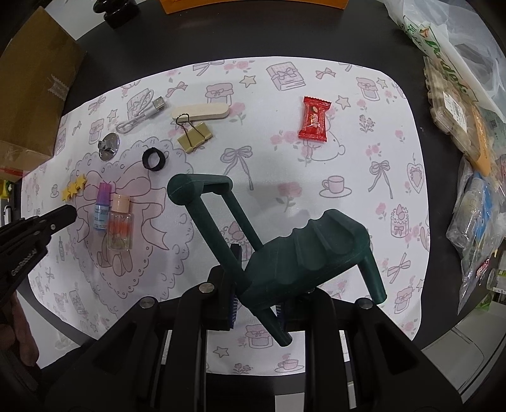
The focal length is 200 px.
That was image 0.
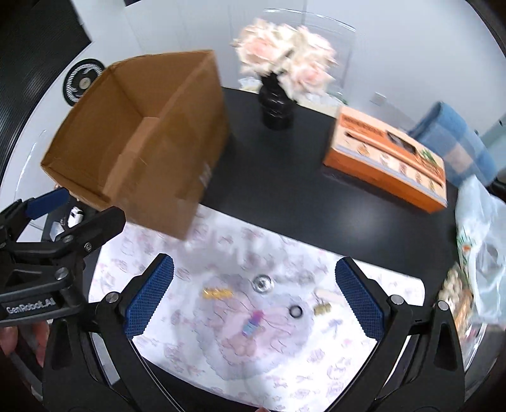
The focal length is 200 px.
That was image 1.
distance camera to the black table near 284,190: 39.9 centimeters
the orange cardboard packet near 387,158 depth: 33.4 centimeters
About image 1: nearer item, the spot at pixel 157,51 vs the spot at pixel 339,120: the spot at pixel 339,120
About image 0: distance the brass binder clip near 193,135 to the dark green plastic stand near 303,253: 16.0 centimeters
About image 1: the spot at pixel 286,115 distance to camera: 40.1 centimeters
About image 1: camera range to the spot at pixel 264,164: 41.9 centimeters
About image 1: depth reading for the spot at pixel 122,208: 18.2 centimeters
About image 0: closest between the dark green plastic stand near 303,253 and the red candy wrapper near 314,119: the dark green plastic stand
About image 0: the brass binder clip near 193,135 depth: 18.5 centimeters
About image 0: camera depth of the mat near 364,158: 18.9 centimeters
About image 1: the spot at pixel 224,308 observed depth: 33.4 centimeters
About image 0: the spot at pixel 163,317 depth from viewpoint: 6.5 centimeters
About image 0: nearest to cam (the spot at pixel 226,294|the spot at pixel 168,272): the spot at pixel 226,294
